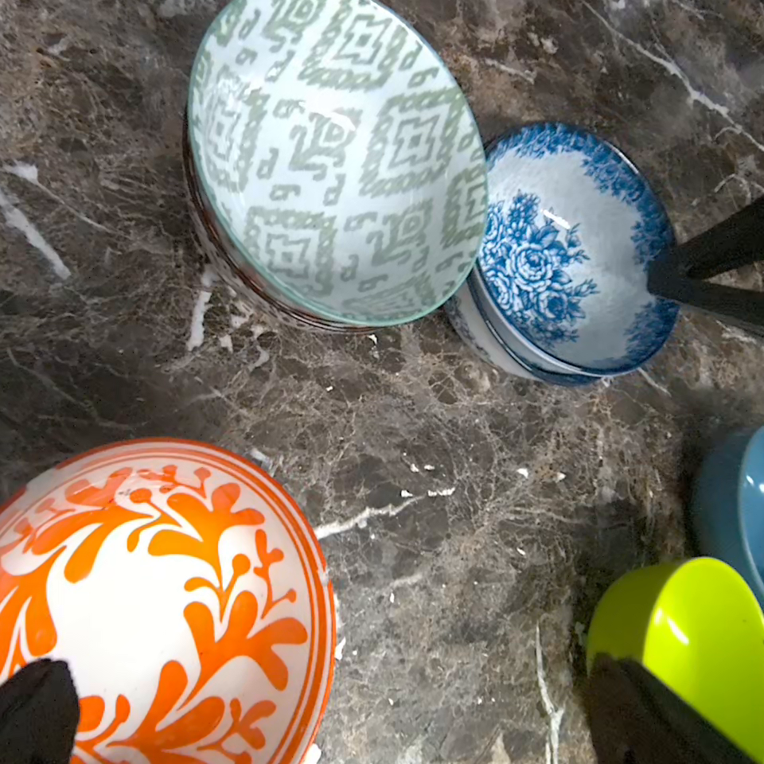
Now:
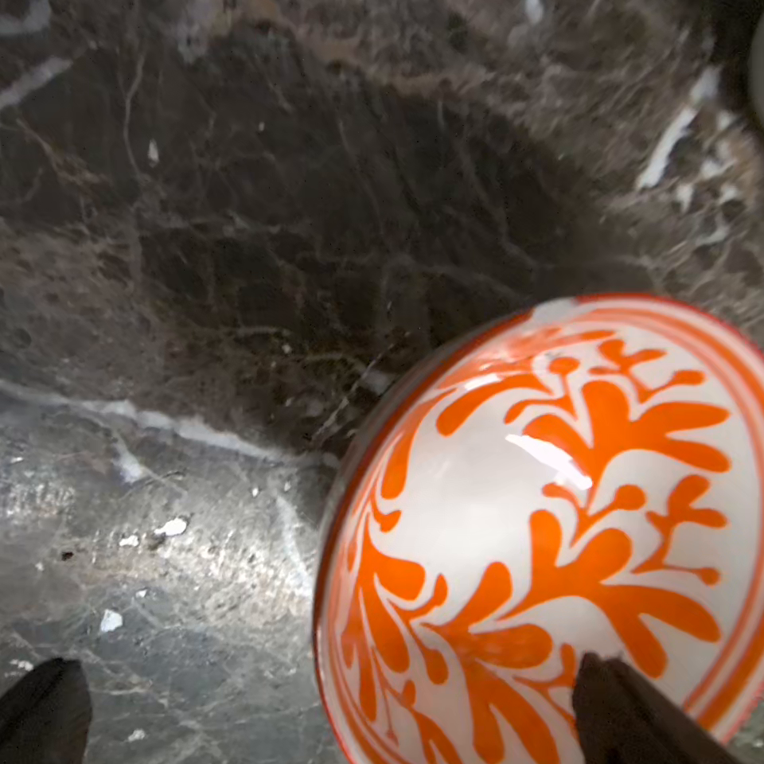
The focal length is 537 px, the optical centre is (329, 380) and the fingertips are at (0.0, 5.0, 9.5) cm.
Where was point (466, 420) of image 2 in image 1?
[94, 563]
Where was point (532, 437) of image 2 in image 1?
[154, 554]
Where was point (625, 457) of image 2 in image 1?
[224, 537]
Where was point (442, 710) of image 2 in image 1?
out of view
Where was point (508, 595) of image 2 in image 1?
[185, 684]
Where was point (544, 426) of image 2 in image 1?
[162, 540]
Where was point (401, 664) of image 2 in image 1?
out of view
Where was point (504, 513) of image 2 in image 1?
[162, 620]
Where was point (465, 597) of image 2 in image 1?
[147, 704]
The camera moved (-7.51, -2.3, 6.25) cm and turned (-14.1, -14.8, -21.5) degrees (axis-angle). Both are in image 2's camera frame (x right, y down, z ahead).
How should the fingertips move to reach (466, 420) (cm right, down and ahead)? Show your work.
Match in image 1: (94, 563)
Lens distortion: small
Without the rotation = (94, 563) rotated by (14.1, 14.8, 21.5) degrees = (227, 356)
Shift in x = 227 - 466 = -239 px
Pixels from centre = 227 - 329 = -102 px
Depth = (focal length * move right - pixels from centre * move ahead) / shift = (537 * (-7.51) - (-102) * 6.25) / (-239) = (-4032.87 - (-637.5)) / (-239) = -3395.37 / (-239) = 14.2 cm
Right of the camera = (x - centre x) * depth / focal length = (466 - 329) * 14.2 / 537 = 3.6 cm
Down from the camera = (y - centre y) * depth / focal length = (420 - 380) * 14.2 / 537 = 1.1 cm
From the fingertips = (right, down, depth) - fingertips = (3.6, 1.1, 14.2) - (0.0, 5.0, 9.5) = (3.6, -3.9, 4.7) cm
Between the fingers? no
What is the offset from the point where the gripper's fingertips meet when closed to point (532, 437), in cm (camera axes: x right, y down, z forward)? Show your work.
Match in image 1: (154, 554)
Lens distortion: small
Without the rotation = (154, 554) rotated by (14.1, 14.8, 21.5) degrees = (277, 369)
Shift in x = 277 - 532 = -255 px
Pixels from centre = 277 - 329 = -52 px
Depth = (focal length * move right - pixels from centre * move ahead) / shift = (537 * (-7.51) - (-52) * 6.25) / (-255) = (-4032.87 - (-325)) / (-255) = -3707.87 / (-255) = 14.5 cm
Right of the camera = (x - centre x) * depth / focal length = (532 - 329) * 14.5 / 537 = 5.5 cm
Down from the camera = (y - centre y) * depth / focal length = (437 - 380) * 14.5 / 537 = 1.5 cm
From the fingertips = (right, down, depth) - fingertips = (5.5, 1.5, 14.5) - (0.0, 5.0, 9.5) = (5.5, -3.5, 5.0) cm
Between the fingers? no
